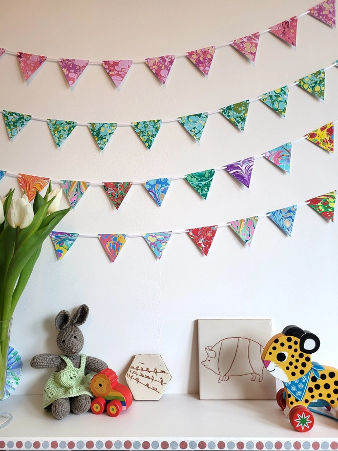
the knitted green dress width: 10.3cm
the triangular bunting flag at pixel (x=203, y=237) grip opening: 5.5cm
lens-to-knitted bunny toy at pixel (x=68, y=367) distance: 95.4cm
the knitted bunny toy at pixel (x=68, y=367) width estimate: 14.2cm
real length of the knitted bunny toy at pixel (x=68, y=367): 21.3cm
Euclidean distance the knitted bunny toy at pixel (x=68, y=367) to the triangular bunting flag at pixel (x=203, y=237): 36.1cm
